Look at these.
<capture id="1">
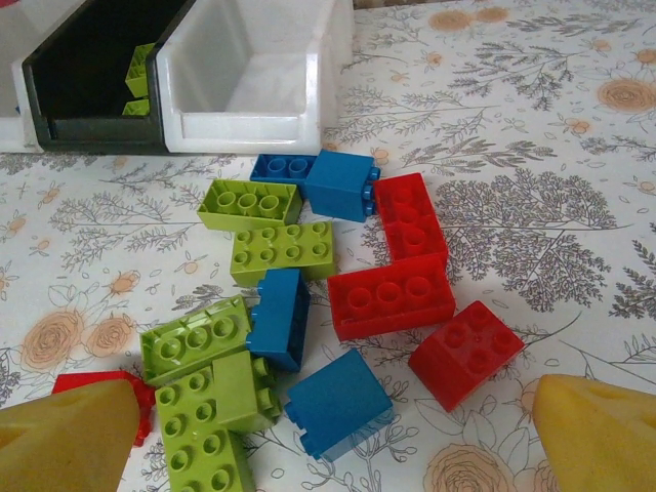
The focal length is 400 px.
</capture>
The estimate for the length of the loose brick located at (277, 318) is 5.1 cm.
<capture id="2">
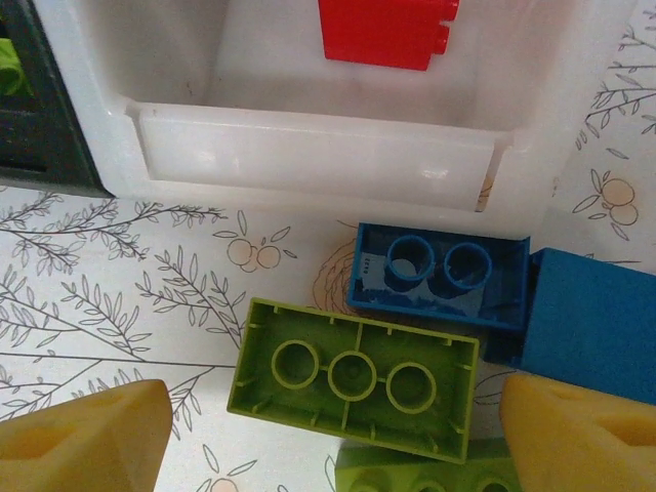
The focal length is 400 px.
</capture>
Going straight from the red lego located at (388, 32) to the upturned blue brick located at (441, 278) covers 8.1 cm.
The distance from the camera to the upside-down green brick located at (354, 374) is 11.1 cm.
